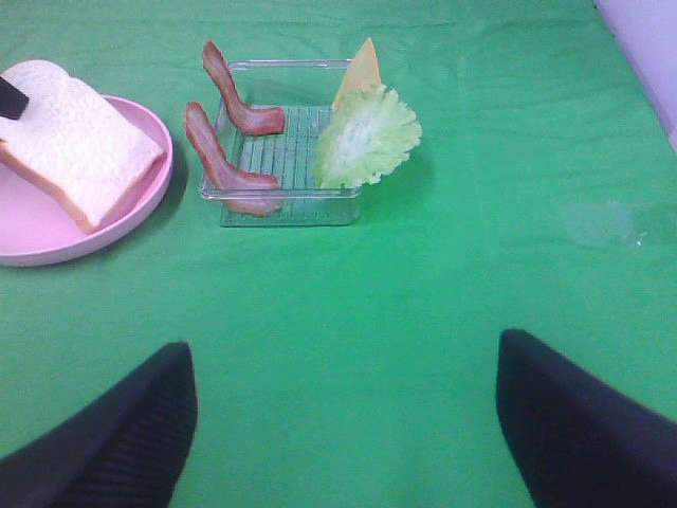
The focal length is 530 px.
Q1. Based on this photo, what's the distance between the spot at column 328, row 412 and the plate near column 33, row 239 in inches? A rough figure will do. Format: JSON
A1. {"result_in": 11}

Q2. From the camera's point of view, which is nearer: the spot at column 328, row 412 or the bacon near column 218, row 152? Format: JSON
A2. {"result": "spot at column 328, row 412"}

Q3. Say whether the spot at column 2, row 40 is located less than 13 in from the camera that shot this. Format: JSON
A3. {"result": false}

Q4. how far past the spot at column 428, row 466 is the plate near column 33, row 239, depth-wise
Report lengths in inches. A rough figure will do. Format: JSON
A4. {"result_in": 4}

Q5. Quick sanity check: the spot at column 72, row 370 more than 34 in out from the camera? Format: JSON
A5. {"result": false}

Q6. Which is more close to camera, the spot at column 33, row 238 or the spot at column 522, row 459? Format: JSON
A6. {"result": "spot at column 522, row 459"}

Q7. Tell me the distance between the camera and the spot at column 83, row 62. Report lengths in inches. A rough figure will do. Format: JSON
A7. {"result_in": 25}

